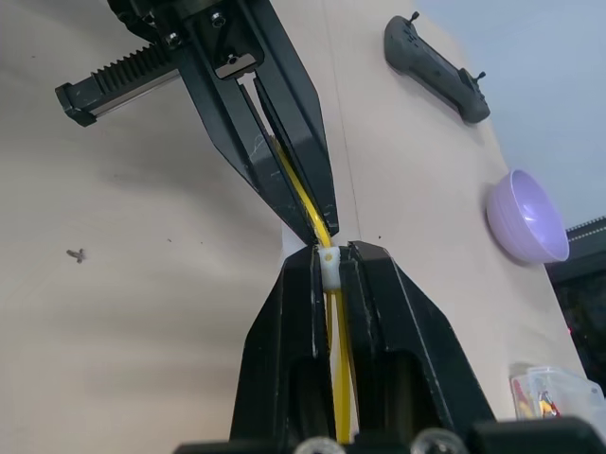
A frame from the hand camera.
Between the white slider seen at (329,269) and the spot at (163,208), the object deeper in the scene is the spot at (163,208).
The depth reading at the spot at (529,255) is 442 mm.
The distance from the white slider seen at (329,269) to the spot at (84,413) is 145 mm.
